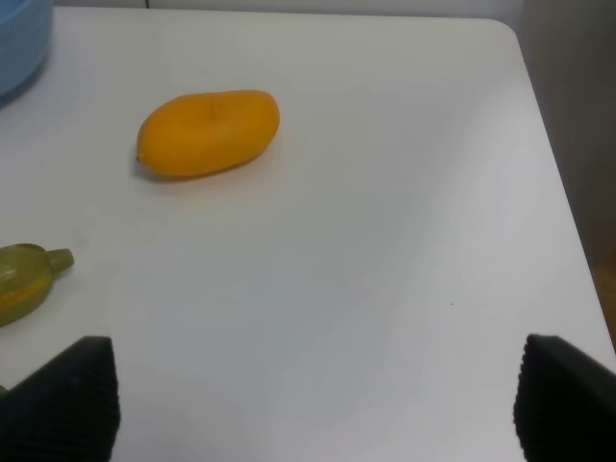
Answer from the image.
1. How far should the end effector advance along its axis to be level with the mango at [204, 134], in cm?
36.0 centimetres
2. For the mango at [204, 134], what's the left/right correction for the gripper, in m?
left by 0.075 metres
